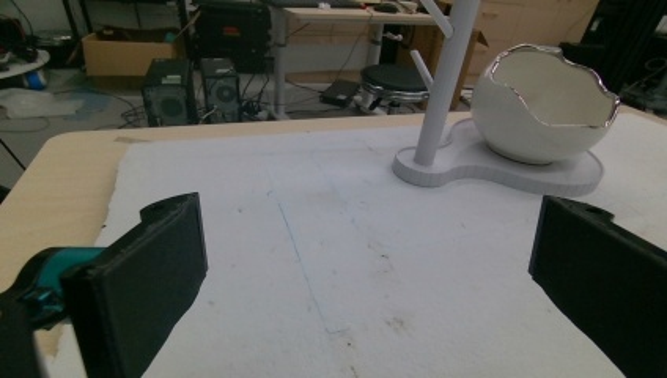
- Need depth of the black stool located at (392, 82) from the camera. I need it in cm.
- 127.4 cm
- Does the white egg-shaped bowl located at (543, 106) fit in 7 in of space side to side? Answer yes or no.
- Yes
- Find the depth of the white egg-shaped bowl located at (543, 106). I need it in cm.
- 40.0 cm
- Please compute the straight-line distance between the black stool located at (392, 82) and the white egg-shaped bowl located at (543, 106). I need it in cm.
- 92.5 cm
